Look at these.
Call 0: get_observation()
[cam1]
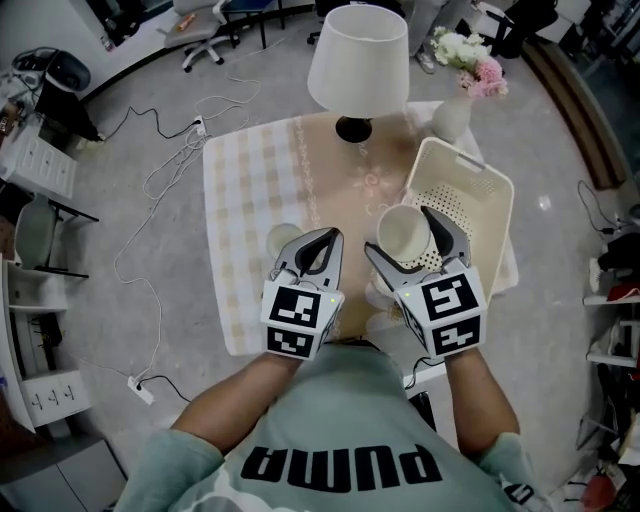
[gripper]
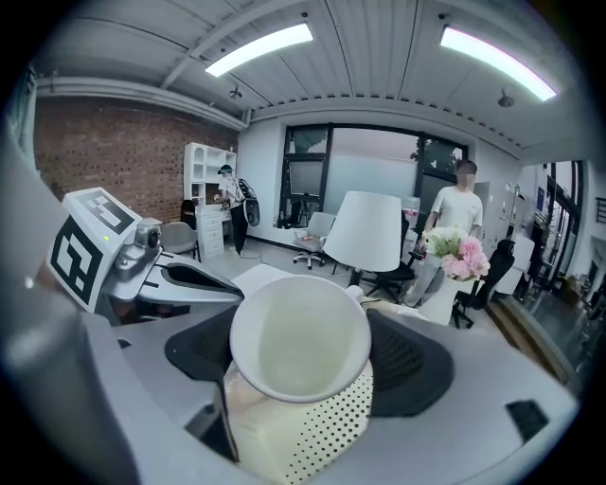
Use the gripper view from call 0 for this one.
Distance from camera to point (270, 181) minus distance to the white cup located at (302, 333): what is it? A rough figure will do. Looks like 264 centimetres.
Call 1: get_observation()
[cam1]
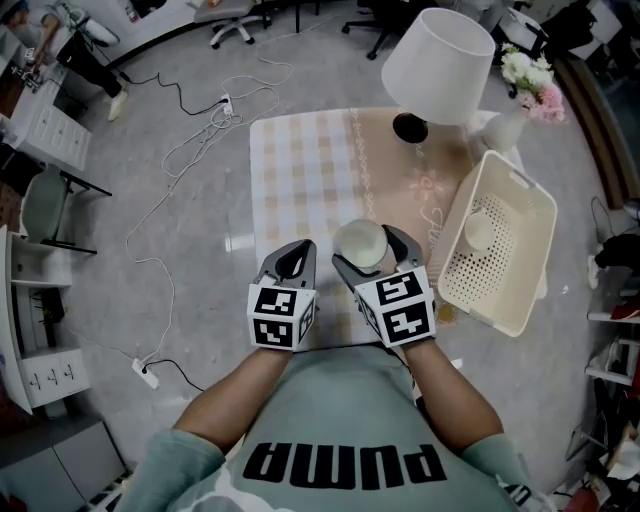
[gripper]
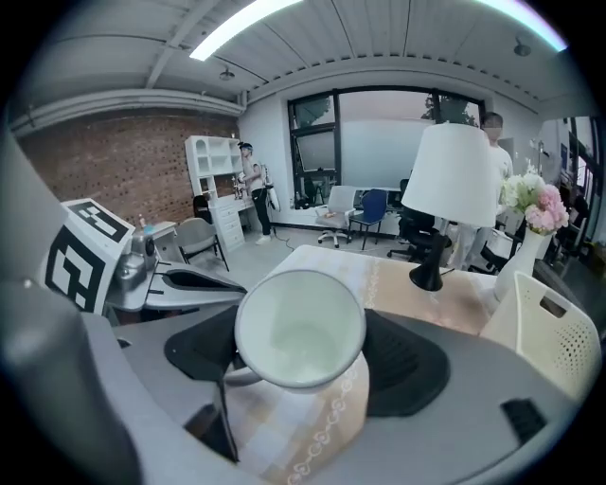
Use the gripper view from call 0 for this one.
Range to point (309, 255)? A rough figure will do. I'd estimate 243 centimetres.
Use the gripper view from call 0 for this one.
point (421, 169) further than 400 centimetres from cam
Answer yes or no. No.
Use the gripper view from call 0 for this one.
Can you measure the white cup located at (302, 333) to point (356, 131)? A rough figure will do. Best guess: 309 centimetres.
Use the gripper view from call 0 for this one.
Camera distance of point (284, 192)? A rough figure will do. About 305 centimetres from the camera.
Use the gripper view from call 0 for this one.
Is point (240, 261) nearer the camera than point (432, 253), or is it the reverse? Point (432, 253).
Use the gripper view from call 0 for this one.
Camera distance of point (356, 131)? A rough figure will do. That's 217 centimetres.
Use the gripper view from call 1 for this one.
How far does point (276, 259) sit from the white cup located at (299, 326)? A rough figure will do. Somewhere around 190 centimetres.
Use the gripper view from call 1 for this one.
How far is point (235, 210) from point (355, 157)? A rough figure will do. My estimate is 222 centimetres.
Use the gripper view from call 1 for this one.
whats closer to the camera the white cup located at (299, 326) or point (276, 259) I'd say the white cup located at (299, 326).
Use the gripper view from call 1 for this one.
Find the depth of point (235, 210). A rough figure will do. About 219 centimetres from the camera.
